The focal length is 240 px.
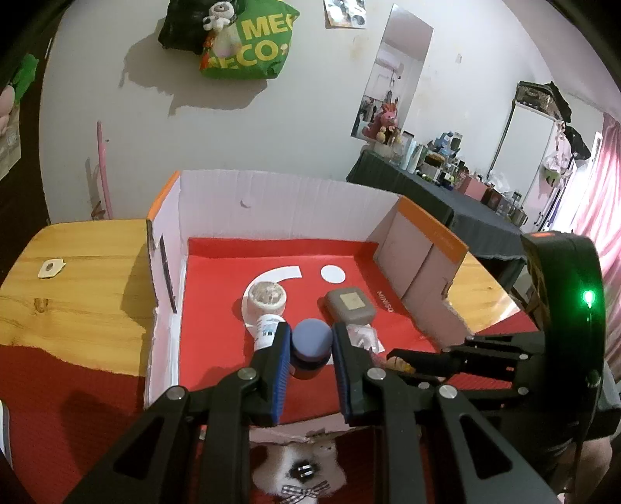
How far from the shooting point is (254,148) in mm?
992

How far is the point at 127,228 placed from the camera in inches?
11.13

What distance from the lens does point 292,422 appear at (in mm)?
148

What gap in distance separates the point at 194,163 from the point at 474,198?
1.581 m

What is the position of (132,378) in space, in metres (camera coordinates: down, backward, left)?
(0.090, -0.138, 0.145)

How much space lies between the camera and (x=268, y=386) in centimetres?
7.4

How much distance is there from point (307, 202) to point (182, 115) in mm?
955

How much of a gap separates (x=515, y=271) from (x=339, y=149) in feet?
4.706

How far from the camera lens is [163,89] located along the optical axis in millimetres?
652

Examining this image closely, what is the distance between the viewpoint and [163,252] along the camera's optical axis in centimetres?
16.2

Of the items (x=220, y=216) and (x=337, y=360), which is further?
(x=220, y=216)

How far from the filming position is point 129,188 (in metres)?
0.876

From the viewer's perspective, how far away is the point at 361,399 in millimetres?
68

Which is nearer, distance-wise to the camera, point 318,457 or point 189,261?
point 318,457

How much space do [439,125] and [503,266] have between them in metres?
1.027

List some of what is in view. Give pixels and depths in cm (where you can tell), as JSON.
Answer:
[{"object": "open cardboard box", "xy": [287, 202], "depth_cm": 26.4}, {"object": "dark blue bottle", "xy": [311, 347], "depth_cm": 10.8}, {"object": "wooden table", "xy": [78, 287]}, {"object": "bow", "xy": [305, 492]}]

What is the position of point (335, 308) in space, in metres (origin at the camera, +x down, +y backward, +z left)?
(0.040, -0.238, -0.025)

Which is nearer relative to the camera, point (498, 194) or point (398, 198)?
point (398, 198)
